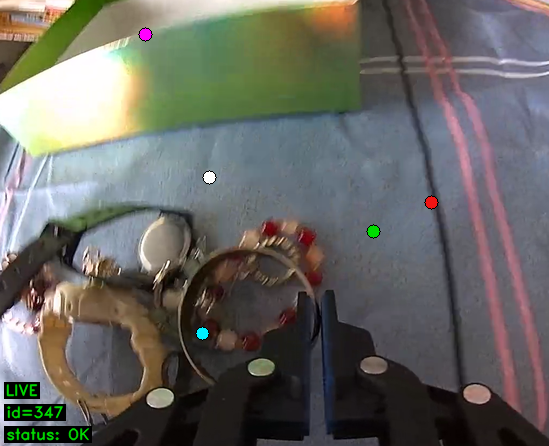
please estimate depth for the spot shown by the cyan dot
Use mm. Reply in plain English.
From the viewpoint of this photo, the spot shown by the cyan dot is 135 mm away.
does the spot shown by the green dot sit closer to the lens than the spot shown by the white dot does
Yes.
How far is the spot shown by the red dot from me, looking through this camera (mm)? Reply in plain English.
The z-distance from the camera to the spot shown by the red dot is 147 mm.
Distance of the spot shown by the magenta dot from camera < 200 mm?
Yes.
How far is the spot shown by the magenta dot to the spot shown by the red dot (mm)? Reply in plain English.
The distance from the spot shown by the magenta dot to the spot shown by the red dot is 167 mm.
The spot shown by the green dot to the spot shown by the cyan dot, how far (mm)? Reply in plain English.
The distance from the spot shown by the green dot to the spot shown by the cyan dot is 89 mm.
